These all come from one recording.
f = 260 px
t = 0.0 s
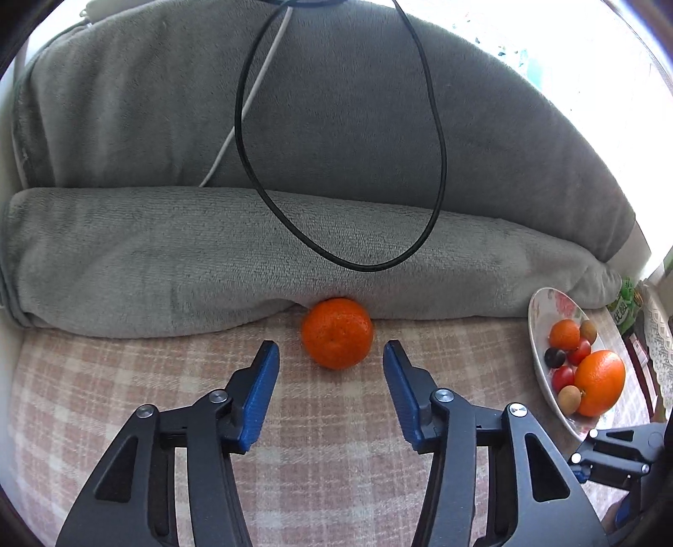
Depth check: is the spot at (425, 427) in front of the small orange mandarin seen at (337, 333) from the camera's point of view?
Yep.
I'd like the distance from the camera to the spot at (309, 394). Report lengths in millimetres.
140mm.
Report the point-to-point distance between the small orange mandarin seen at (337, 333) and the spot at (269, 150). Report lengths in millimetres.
112mm.
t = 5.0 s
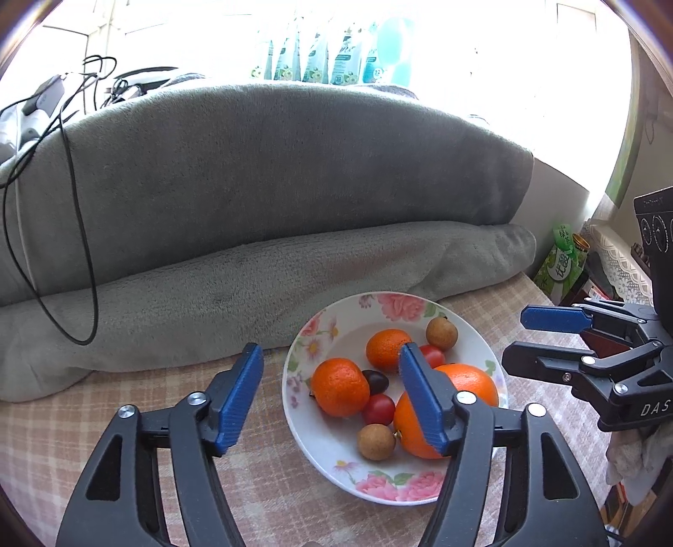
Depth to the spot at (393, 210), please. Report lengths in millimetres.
242mm.
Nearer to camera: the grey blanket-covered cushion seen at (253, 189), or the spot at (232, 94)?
The spot at (232, 94).
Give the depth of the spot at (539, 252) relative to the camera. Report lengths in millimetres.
529mm.
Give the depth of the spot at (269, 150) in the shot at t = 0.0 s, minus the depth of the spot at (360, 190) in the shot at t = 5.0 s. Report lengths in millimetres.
-78mm.
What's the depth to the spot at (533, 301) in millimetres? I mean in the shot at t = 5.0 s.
305mm.
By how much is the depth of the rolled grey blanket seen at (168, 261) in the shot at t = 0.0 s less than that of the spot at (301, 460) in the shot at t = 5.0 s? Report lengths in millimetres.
21mm.
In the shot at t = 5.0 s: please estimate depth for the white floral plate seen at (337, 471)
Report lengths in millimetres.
121mm.
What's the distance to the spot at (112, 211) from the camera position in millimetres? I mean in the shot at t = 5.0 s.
132mm.
